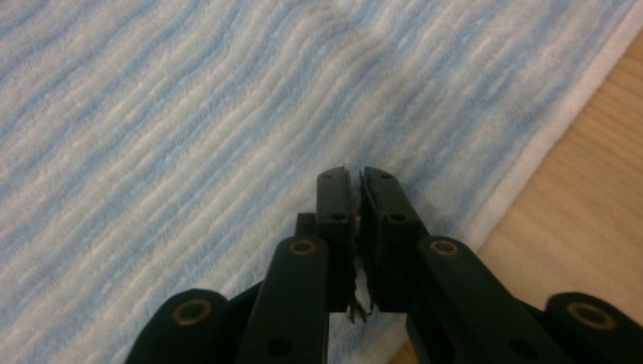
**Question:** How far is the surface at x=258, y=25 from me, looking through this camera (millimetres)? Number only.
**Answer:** 137

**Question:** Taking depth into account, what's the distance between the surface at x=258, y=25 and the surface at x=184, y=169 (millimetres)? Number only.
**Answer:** 67

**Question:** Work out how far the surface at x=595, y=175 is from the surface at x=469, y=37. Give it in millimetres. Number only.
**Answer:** 68

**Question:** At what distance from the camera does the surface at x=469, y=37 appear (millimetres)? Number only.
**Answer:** 131

